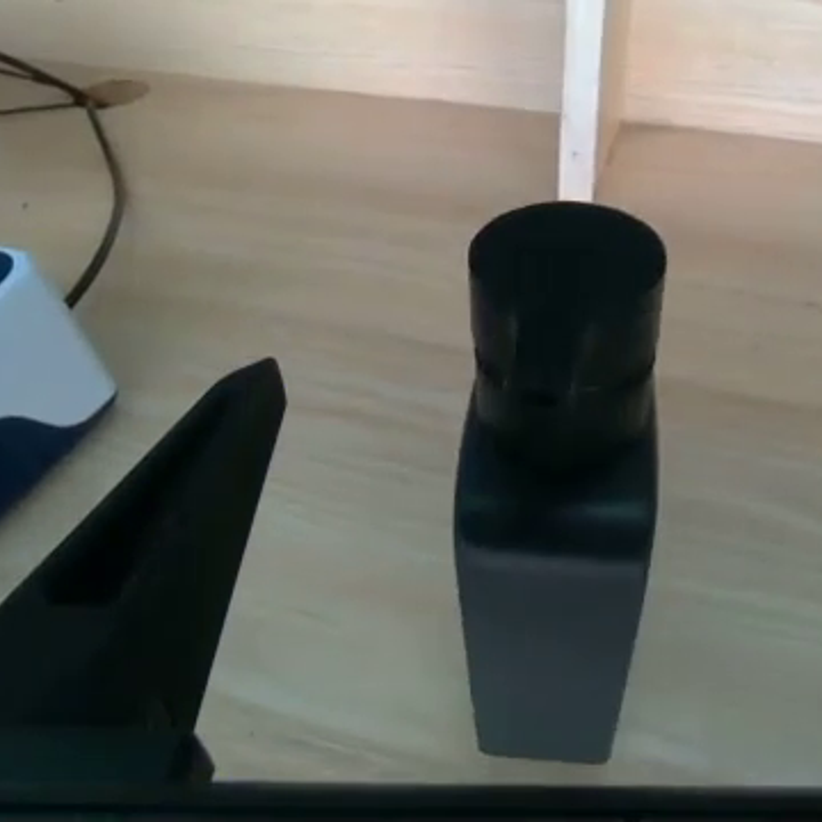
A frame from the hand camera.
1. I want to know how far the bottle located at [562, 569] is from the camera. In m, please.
Around 0.122m.
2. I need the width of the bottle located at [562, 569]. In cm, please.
It's about 3.3cm across.
